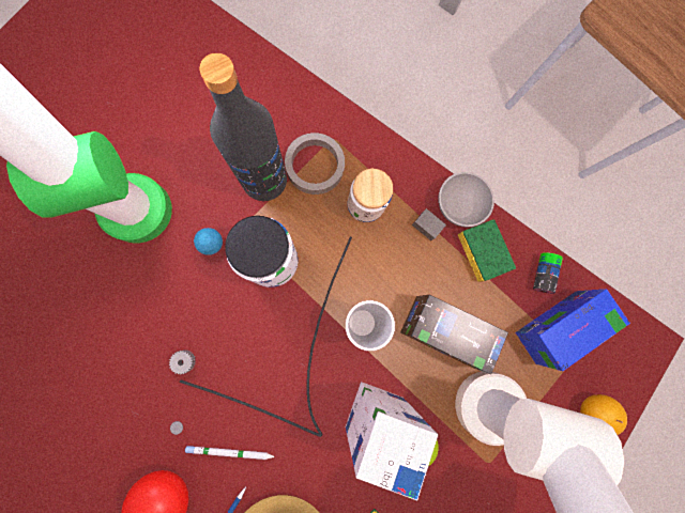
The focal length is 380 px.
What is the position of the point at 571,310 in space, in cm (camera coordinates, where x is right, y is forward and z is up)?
(34.6, 58.3, -8.2)

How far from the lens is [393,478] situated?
419mm

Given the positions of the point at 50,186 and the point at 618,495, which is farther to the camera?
the point at 50,186

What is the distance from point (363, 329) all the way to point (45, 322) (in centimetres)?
49.4

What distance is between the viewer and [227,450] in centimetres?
58.0

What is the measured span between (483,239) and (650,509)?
4.518 feet

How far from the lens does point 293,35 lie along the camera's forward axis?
1.46 metres

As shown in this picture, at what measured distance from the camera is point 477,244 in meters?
0.62

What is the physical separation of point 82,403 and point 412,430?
497mm

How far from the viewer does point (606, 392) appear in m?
0.63

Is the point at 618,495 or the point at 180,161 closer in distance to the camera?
the point at 618,495

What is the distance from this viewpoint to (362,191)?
21.83 inches

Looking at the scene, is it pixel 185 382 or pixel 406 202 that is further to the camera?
pixel 406 202

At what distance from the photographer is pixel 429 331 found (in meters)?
0.55

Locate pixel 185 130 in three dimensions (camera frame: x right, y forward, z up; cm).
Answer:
(-26.5, 65.1, 21.3)

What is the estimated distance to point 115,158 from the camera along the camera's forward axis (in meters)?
0.48

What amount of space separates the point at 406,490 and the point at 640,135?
168.9 centimetres
